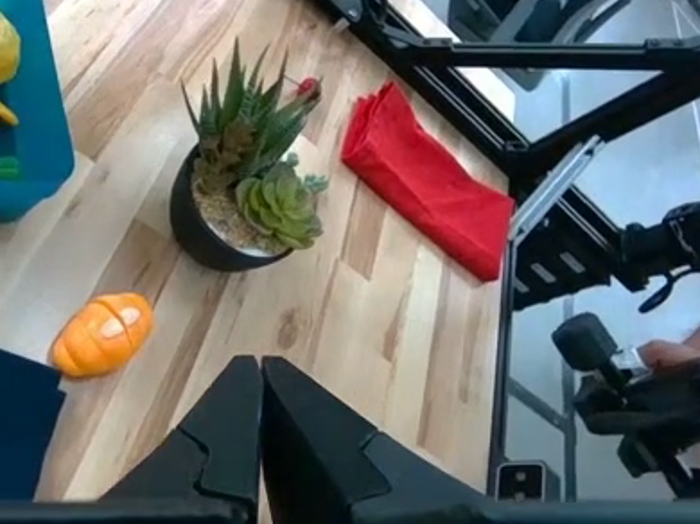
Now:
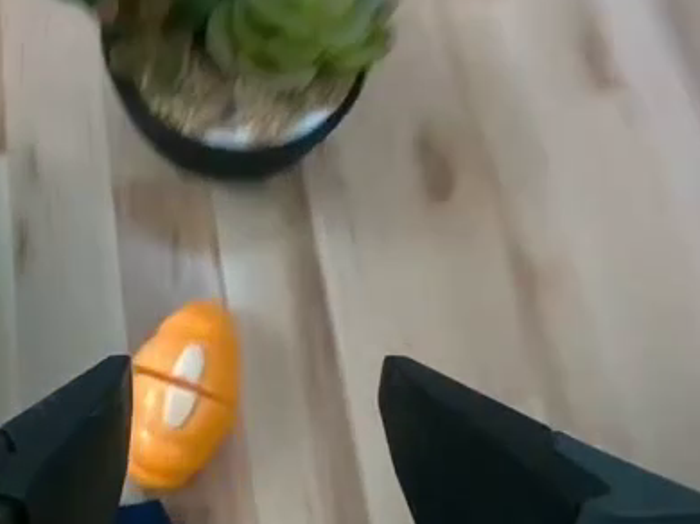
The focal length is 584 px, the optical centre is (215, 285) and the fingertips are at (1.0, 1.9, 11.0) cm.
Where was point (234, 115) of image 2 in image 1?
[224, 225]
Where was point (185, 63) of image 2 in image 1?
[220, 189]
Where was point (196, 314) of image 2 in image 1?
[142, 300]
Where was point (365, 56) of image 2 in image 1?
[295, 243]
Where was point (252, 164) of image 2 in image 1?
[213, 254]
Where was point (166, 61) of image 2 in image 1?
[212, 181]
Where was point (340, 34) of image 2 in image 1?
[290, 226]
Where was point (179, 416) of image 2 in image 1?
[110, 332]
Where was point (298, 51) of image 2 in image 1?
[270, 220]
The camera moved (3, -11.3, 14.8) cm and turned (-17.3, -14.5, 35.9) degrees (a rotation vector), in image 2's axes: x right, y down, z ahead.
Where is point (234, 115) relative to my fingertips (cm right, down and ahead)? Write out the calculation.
In image 1: (224, 225)
Lens distortion: small
Corrected for the turn = (224, 225) rotated by (17.3, 14.5, -35.9) degrees = (273, 1)
Disparity in y = 1 - 115 = -114 px
Pixels from centre = 1 - 285 = -284 px
Depth = (focal length * move down - pixels from centre * move ahead) / disparity = (584 * (-11.3) - (-284) * 14.8) / (-114) = (-6599.2 - (-4203.2)) / (-114) = -2396 / (-114) = 21.0 cm
Right of the camera = (x - centre x) * depth / focal length = (234 - 215) * 21.0 / 584 = 0.7 cm
Down from the camera = (y - centre y) * depth / focal length = (115 - 285) * 21.0 / 584 = -6.1 cm
Offset = (right, down, depth) - fingertips = (0.7, -6.1, 21.0) - (1.0, 1.9, 11.0) = (-0.3, -8.0, 10.0) cm
Between the fingers? no
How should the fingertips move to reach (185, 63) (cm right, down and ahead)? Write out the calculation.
In image 1: (220, 189)
Lens distortion: small
Corrected for the turn = (220, 189) rotated by (17.3, 14.5, -35.9) degrees = (246, -31)
Disparity in y = -31 - 63 = -94 px
Pixels from centre = -31 - 285 = -316 px
Depth = (focal length * move down - pixels from centre * move ahead) / disparity = (584 * (-11.3) - (-316) * 14.8) / (-94) = (-6599.2 - (-4676.8)) / (-94) = -1922.4 / (-94) = 20.5 cm
Right of the camera = (x - centre x) * depth / focal length = (185 - 215) * 20.5 / 584 = -1.1 cm
Down from the camera = (y - centre y) * depth / focal length = (63 - 285) * 20.5 / 584 = -7.8 cm
Offset = (right, down, depth) - fingertips = (-1.1, -7.8, 20.5) - (1.0, 1.9, 11.0) = (-2.1, -9.7, 9.5) cm
Between the fingers? no
